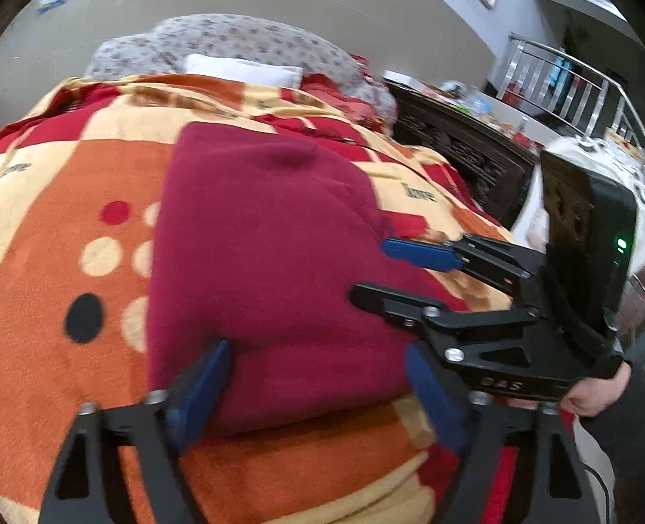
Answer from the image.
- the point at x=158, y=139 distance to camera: 229 millimeters
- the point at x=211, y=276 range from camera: 112 millimeters
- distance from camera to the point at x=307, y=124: 472 millimeters
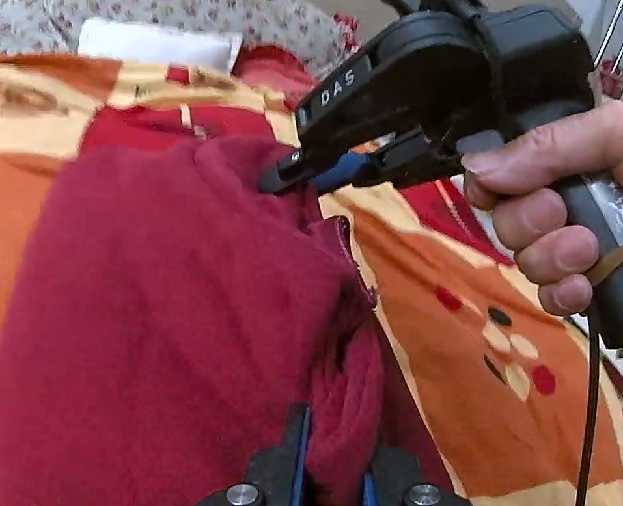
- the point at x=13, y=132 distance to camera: 300 millimeters
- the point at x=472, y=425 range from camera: 229 millimeters
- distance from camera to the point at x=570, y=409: 286 millimeters
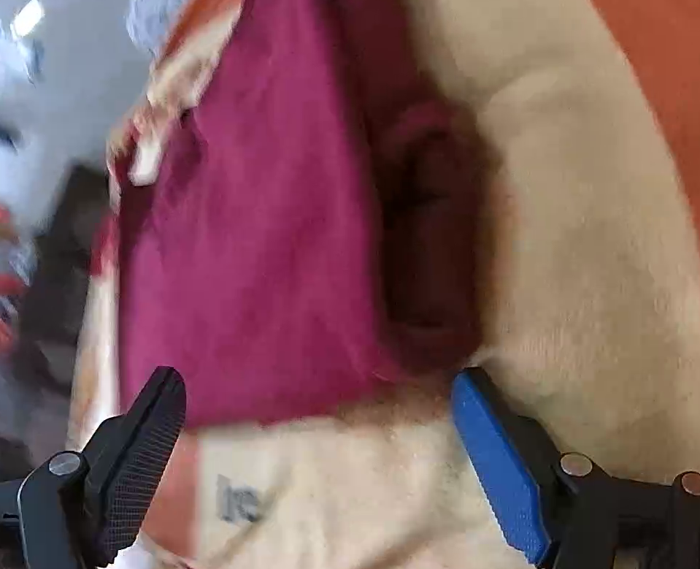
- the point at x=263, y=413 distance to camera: 181 millimeters
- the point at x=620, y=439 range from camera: 79 millimeters
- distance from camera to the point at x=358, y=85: 142 millimeters
